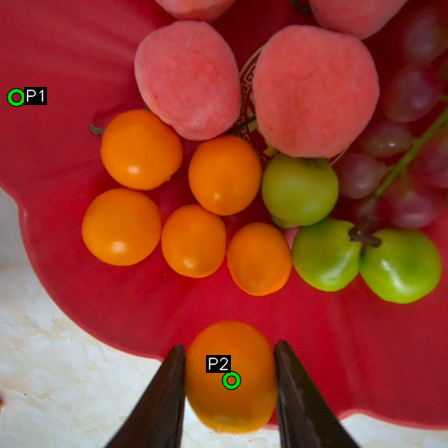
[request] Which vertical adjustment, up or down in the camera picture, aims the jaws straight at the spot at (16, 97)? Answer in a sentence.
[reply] Move up in the image.
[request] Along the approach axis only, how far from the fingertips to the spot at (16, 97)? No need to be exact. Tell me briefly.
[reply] Roughly 2 inches ahead of the tips.
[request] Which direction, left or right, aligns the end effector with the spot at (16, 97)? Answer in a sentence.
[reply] The answer is left.
